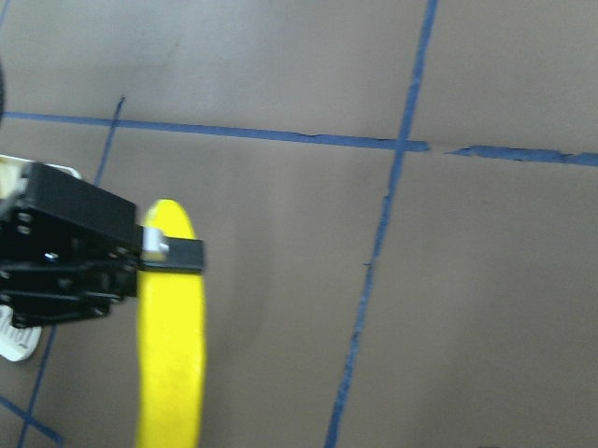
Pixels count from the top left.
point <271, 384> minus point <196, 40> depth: -13.5 cm.
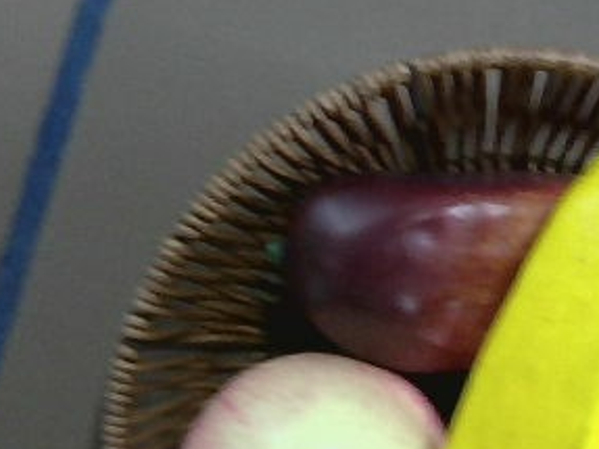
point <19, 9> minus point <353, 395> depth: 5.6 cm.
